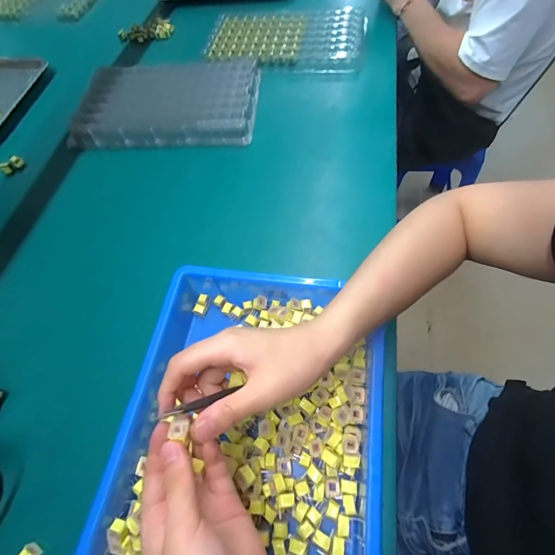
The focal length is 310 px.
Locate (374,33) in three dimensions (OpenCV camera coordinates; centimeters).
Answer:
(21.3, -53.5, 68.7)

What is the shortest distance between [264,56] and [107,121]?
1.130 ft

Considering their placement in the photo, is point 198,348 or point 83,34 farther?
point 83,34

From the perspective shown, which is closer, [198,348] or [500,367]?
[198,348]

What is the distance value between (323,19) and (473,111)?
40.3 cm

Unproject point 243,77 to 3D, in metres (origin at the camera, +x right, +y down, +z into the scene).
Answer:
(-0.065, -0.387, 0.608)

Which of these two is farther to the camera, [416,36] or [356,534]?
[416,36]

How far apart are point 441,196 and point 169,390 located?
0.329 m

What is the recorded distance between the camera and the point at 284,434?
321 millimetres

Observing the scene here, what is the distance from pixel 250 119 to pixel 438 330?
95.4 cm

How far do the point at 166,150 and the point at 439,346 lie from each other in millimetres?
1068

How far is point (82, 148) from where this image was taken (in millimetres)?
593

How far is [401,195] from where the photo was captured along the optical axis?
4.761ft

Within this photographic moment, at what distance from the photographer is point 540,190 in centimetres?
26.4

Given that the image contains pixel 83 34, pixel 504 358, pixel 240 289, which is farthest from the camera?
pixel 504 358

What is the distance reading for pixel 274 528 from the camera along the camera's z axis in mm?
288

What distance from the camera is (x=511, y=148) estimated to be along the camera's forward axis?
4.909 feet

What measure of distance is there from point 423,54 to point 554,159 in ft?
4.264

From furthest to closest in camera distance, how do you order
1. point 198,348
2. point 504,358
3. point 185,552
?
point 504,358, point 198,348, point 185,552

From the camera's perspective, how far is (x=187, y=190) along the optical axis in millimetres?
572

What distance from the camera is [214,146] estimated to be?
56.9 centimetres

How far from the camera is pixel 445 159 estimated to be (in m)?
0.829

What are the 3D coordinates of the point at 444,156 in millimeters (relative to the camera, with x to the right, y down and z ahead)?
(439, -317, 822)
